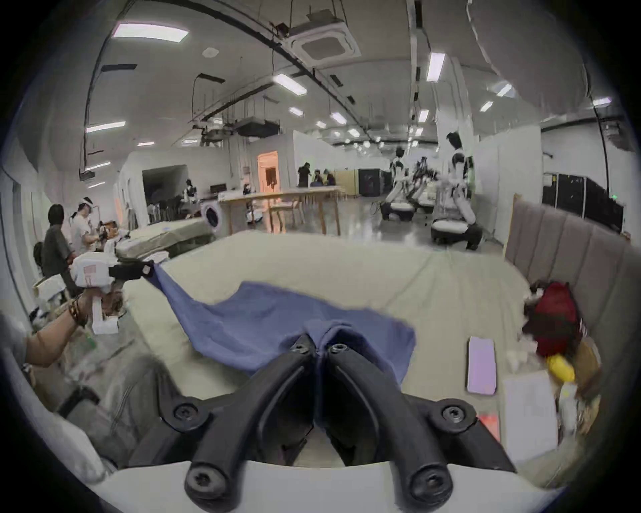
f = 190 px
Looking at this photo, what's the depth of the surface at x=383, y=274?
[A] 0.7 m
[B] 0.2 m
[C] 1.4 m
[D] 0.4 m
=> [A] 0.7 m
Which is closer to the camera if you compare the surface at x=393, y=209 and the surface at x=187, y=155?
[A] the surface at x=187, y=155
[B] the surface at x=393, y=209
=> [B] the surface at x=393, y=209
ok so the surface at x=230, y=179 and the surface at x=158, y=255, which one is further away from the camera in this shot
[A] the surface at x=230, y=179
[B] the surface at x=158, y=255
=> [A] the surface at x=230, y=179
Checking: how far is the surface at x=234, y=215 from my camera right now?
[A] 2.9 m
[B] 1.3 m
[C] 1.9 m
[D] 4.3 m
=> [A] 2.9 m
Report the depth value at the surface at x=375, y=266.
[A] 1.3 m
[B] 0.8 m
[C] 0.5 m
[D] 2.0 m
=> [B] 0.8 m
